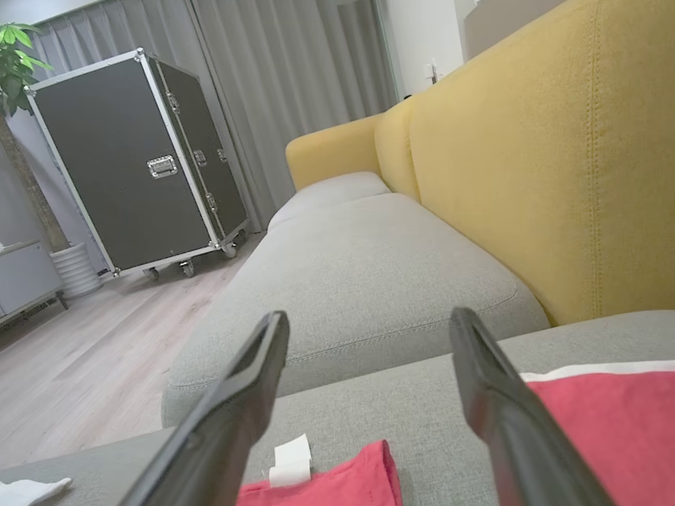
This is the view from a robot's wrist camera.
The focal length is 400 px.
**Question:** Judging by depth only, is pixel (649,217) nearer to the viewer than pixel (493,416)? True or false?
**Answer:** False.

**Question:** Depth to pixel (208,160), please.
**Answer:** About 2.874 metres.

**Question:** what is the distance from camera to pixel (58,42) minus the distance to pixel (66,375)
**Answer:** About 1.734 metres.

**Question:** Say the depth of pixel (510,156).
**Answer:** About 0.582 metres.

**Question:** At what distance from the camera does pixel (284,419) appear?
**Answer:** About 0.330 metres.

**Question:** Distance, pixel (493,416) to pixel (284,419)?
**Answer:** About 0.287 metres.

